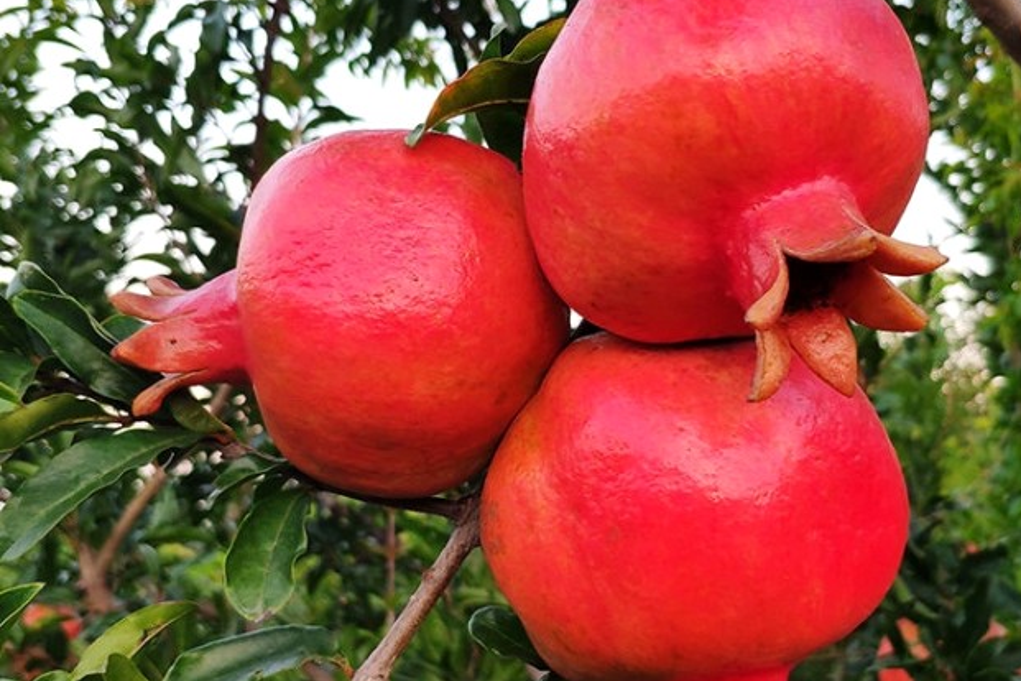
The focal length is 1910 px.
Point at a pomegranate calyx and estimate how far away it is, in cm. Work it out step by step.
Pixel: (819, 283)
Endpoints: (765, 398), (849, 194)
Span in the image = sqrt((849 - 765)^2 + (398 - 194)^2) = 221 px
Physical span ≈ 4.5 cm
Depth = focal length * physical span / span in the image = 1910 * 4.5 / 221 = 38.9 cm
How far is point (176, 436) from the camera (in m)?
0.472
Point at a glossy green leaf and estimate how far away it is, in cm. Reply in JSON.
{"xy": [244, 660], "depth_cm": 49.7}
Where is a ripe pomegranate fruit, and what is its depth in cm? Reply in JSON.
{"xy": [697, 546], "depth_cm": 41.0}
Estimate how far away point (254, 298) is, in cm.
44.0
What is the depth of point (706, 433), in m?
0.416
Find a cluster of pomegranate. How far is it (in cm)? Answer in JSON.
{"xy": [688, 369], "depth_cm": 42.9}
